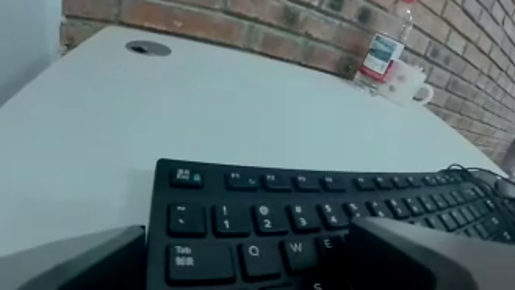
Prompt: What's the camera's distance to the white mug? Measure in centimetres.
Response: 45.8

